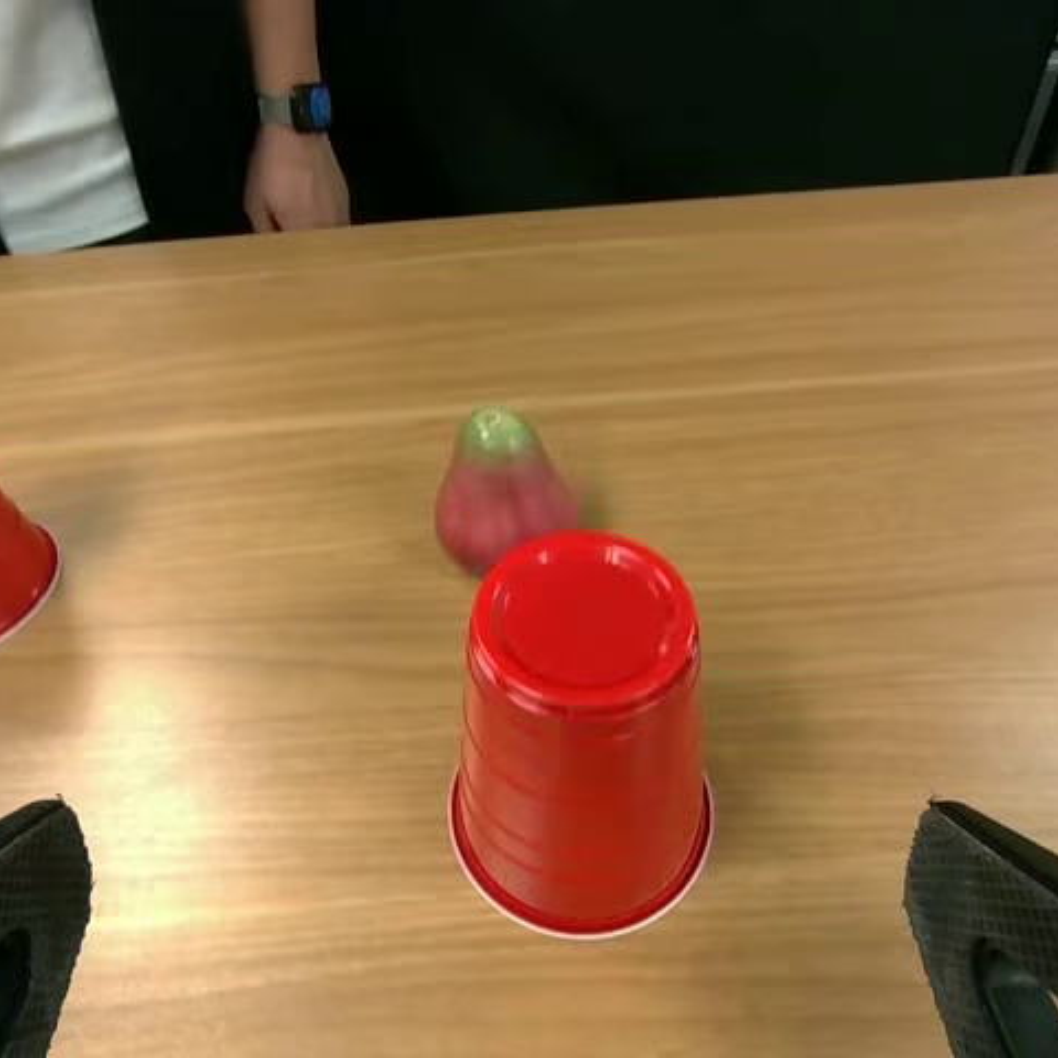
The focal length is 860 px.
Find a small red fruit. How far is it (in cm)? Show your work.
Pixel: (503, 497)
Edges: (438, 512), (547, 459)
Apparent span = √((547 − 438)² + (512 − 459)²) = 121 px
True span ≈ 5.4 cm
Depth = focal length × true span / apparent span = 860 × 5.4 / 121 = 38.4 cm
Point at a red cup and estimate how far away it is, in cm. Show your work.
Pixel: (583, 805)
Edges: (463, 735), (699, 735)
Apparent span = 699 − 463 = 236 px
True span ≈ 6.9 cm
Depth = focal length × true span / apparent span = 860 × 6.9 / 236 = 25.1 cm
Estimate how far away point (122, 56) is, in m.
0.61
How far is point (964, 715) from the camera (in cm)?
33.2
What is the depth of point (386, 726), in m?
0.35
